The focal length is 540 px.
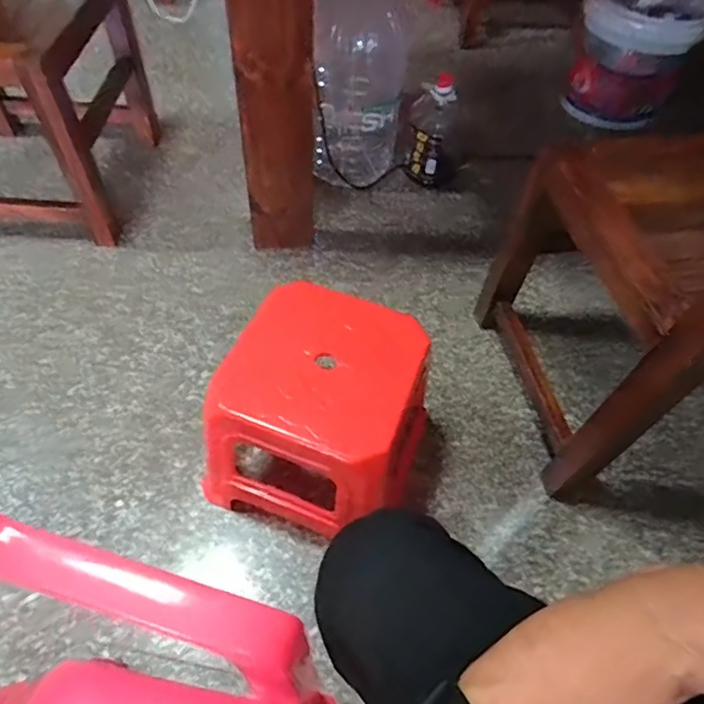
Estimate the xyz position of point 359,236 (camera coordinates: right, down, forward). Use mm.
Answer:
(18, -264, 1238)

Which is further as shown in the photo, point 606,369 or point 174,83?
point 174,83

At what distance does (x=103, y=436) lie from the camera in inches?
36.32

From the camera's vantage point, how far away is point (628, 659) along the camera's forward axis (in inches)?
11.29

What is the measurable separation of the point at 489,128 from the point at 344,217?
848 millimetres

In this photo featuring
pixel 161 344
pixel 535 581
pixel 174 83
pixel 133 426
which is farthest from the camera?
pixel 174 83

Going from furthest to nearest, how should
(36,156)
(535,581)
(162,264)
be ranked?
(36,156) > (162,264) > (535,581)

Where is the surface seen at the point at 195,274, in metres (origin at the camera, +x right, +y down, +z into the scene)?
(-0.337, -0.168, 1.164)

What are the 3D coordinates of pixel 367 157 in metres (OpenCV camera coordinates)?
(0.039, -0.496, 1.379)

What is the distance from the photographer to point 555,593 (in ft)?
2.718

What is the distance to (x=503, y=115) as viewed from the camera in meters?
1.733

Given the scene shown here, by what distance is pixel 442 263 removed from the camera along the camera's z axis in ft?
3.919

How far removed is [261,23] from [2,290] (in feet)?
2.425

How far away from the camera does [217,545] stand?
0.829 metres

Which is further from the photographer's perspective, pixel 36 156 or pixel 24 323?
pixel 36 156

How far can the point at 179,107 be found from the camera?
5.220 ft

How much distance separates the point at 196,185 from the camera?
53.37 inches

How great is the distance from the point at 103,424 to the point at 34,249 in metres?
0.491

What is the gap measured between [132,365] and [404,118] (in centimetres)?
85.5

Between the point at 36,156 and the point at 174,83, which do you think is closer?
the point at 36,156

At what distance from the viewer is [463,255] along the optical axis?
4.083 feet

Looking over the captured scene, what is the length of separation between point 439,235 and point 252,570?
0.816 metres

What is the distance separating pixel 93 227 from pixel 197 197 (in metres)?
0.284
